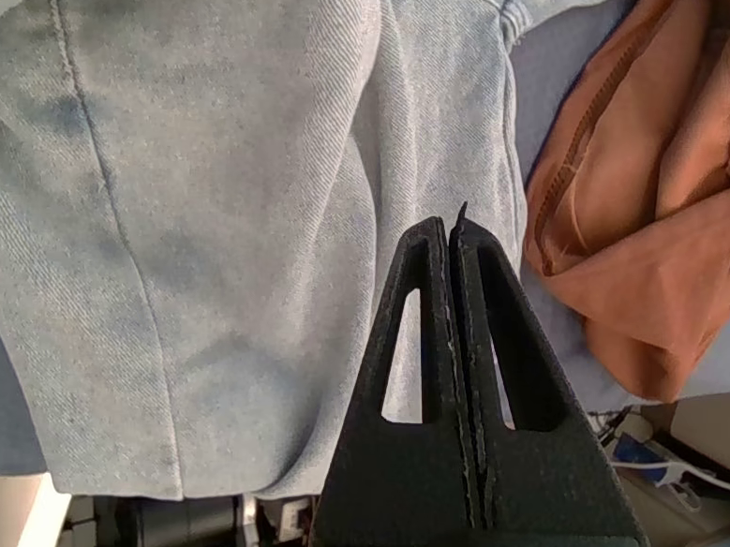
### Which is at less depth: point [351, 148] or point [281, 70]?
point [281, 70]

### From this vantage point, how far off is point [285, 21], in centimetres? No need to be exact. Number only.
19

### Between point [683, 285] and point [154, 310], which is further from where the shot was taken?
point [683, 285]

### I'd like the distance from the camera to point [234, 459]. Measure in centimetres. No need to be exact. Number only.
28

